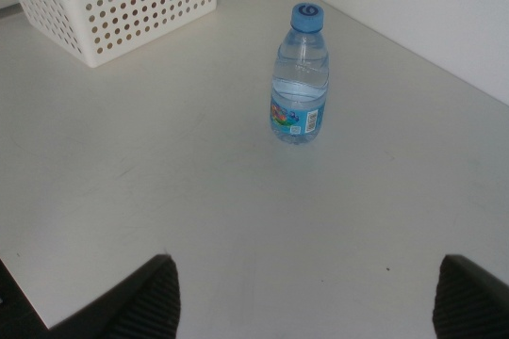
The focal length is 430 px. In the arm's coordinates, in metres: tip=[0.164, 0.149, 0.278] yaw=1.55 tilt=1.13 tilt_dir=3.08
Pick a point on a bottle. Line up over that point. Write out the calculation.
Bottle: pixel (300, 80)
Where the gripper would land: below the picture
Offset right in the picture ≈ 0.018 m
Offset up in the picture ≈ 0.320 m
Picture right, in the arm's axes = (cos(yaw), sin(yaw)) = (cos(1.55), sin(1.55)) = (0.021, 1.000)
Picture up, in the arm's axes = (-sin(yaw), cos(yaw)) = (-1.000, 0.021)
Move = offset right × picture right + offset up × picture up = 0.018 × (0.021, 1.000) + 0.320 × (-1.000, 0.021) = (-0.320, 0.025) m
Target = tip + move = (0.164, 0.149) + (-0.320, 0.025) = (-0.156, 0.174) m
Distance to move = √((-0.320)² + 0.025²) = 0.321 m
Lined up before the move (within 0.02 m)? 0.321 ≥ 0.02, so no
